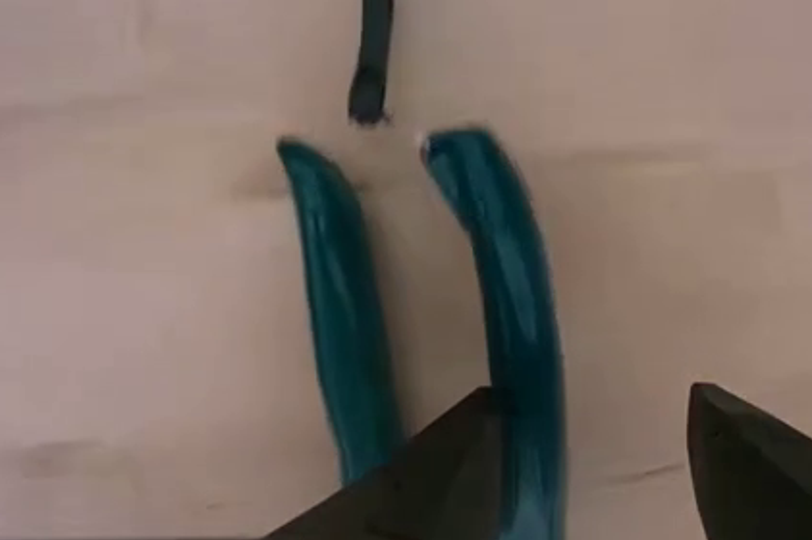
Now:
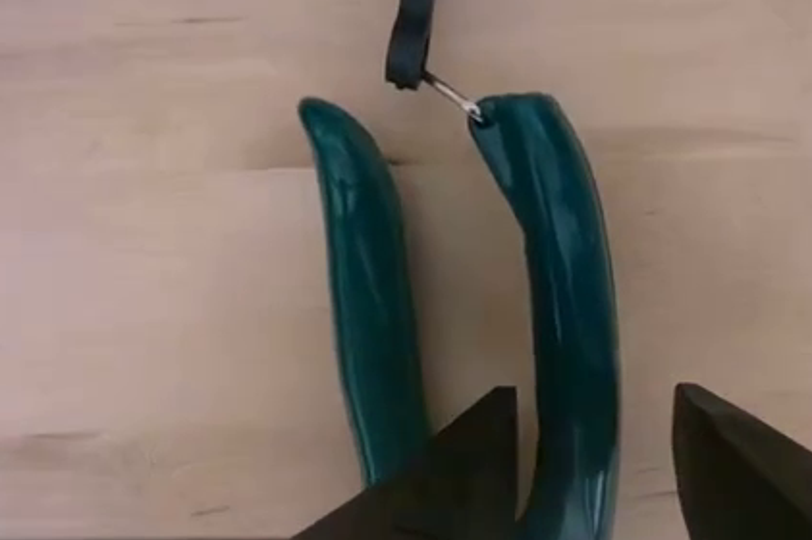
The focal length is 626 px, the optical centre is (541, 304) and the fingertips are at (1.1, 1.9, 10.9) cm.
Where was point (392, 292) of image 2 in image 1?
[363, 302]
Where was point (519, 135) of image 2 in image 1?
[462, 166]
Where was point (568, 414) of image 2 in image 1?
[521, 403]
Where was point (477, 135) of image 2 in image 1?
[428, 165]
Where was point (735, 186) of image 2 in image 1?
[662, 199]
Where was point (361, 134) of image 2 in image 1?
[330, 167]
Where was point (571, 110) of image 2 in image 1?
[512, 139]
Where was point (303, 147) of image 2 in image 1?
[282, 180]
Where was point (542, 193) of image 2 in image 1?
[486, 208]
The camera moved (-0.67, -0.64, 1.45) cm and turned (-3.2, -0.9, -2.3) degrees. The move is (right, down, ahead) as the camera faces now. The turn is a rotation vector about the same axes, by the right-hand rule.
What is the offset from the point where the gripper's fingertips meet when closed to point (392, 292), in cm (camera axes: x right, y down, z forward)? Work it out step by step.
In image 1: (363, 302)
Lens distortion: small
Without the rotation = (363, 302) rotated by (3.2, 0.9, 2.3) degrees = (374, 260)
Parallax in y = 260 − 292 = -32 px
Pixels from centre = 260 − 304 = -44 px
Depth = (focal length × move down − pixels from centre × move ahead) / parallax = (626 × (-0.64) − (-44) × 1.45) / (-32) = (-400.64 − (-63.8)) / (-32) = -336.84 / (-32) = 10.5 cm
Right of the camera = (x − centre x) × depth / focal length = (392 − 541) × 10.5 / 626 = -2.5 cm
Down from the camera = (y − centre y) × depth / focal length = (292 − 304) × 10.5 / 626 = -0.2 cm
Offset = (right, down, depth) − fingertips = (-2.5, -0.2, 10.5) − (1.1, 1.9, 10.9) = (-3.6, -2.1, -0.4) cm
Between the fingers? no
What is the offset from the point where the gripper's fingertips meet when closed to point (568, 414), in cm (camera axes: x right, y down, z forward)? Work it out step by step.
In image 1: (521, 403)
Lens distortion: small
Without the rotation = (521, 403) rotated by (3.2, 0.9, 2.3) degrees = (528, 367)
Parallax in y = 367 − 414 = -47 px
Pixels from centre = 367 − 304 = 63 px
Depth = (focal length × move down − pixels from centre × move ahead) / parallax = (626 × (-0.64) − 63 × 1.45) / (-47) = (-400.64 − 91.35) / (-47) = -491.99 / (-47) = 10.5 cm
Right of the camera = (x − centre x) × depth / focal length = (568 − 541) × 10.5 / 626 = 0.5 cm
Down from the camera = (y − centre y) × depth / focal length = (414 − 304) × 10.5 / 626 = 1.8 cm
Offset = (right, down, depth) − fingertips = (0.5, 1.8, 10.5) − (1.1, 1.9, 10.9) = (-0.6, -0.1, -0.4) cm
Between the fingers? yes
